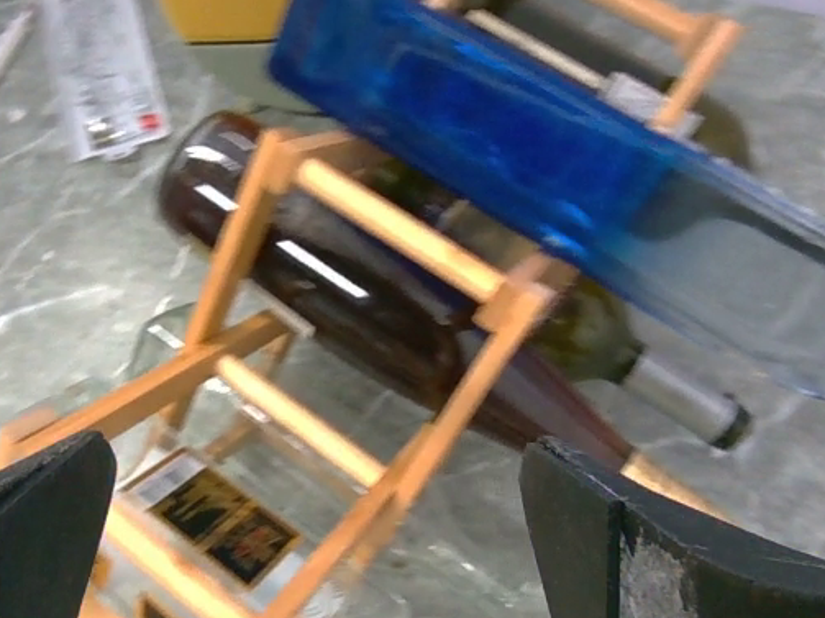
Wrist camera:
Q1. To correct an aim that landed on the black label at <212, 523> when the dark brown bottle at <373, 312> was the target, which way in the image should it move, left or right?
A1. Right.

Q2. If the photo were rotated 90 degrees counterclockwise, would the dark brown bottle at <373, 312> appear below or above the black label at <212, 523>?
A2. Above.

